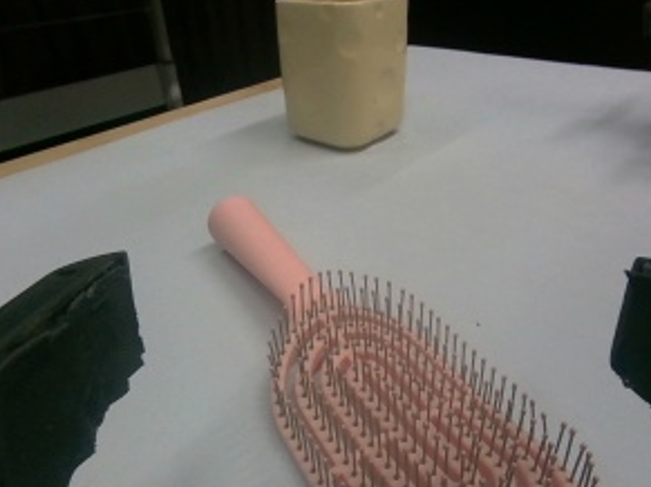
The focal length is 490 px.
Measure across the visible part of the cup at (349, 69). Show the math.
Physical size ≈ 9.8 cm
Edge pixels: (282, 69), (403, 69)
Size in pixels = 403 − 282 = 121 px
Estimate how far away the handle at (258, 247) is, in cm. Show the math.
Physical size ≈ 2.5 cm
Edge pixels: (241, 265), (276, 231)
Size in pixels = √((276 − 241)² + (265 − 231)²) = 49 px
Distance from the camera = focal length × physical size ÷ size in pixels = 490 × 2.5 ÷ 49 = 25.0 cm
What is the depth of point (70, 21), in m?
1.835
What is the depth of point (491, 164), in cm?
36.9
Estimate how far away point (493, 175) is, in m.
0.354
